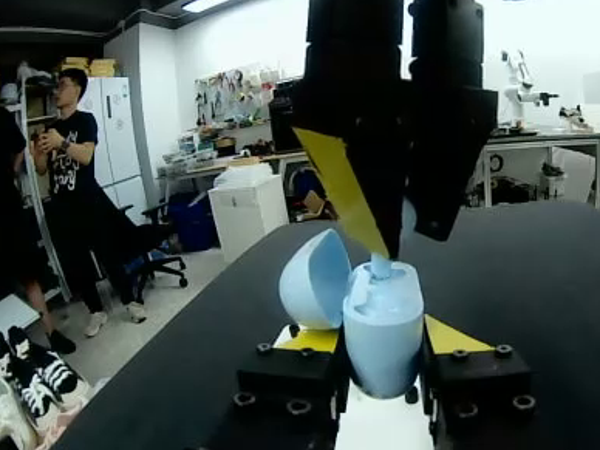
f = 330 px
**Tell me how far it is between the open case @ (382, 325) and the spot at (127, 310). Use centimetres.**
238 cm

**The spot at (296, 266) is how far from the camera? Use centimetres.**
11 cm

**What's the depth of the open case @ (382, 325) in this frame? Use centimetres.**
9 cm

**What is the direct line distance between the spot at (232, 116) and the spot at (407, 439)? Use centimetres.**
363 cm

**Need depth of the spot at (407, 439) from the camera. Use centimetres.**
18 cm

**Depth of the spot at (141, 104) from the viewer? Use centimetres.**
315 cm

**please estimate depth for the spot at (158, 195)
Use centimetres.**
343 cm

